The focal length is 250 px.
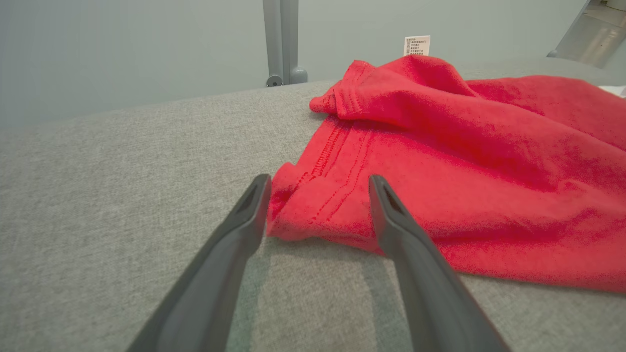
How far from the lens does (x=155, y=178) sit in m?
0.122

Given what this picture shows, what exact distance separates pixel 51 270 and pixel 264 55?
0.450 m

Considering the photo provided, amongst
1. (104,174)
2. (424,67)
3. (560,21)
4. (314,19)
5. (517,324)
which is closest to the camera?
(517,324)

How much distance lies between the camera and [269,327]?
0.276 ft

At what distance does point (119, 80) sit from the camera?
0.383 metres

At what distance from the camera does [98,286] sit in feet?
0.282

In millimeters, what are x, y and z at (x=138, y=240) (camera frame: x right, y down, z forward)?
(-72, 27, 99)

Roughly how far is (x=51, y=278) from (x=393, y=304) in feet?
0.421

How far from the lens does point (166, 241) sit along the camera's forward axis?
100 millimetres

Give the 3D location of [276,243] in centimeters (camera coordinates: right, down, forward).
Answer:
(-1.6, 2.9, 10.6)

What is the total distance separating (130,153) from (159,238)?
62 mm

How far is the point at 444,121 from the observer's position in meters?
0.152

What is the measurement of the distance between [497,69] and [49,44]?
589 millimetres

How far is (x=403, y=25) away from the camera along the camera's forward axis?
0.532 m

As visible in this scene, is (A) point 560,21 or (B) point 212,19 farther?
(A) point 560,21

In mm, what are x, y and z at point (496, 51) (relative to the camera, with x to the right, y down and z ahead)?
(557, -377, 712)

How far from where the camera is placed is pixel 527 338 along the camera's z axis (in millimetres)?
89

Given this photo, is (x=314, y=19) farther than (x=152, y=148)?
Yes

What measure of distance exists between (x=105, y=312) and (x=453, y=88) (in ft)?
0.756

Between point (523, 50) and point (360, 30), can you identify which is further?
point (523, 50)

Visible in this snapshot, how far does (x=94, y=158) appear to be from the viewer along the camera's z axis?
0.127m

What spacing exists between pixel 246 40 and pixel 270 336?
0.461 meters

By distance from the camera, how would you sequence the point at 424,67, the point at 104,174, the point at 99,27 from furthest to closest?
the point at 99,27 > the point at 424,67 > the point at 104,174
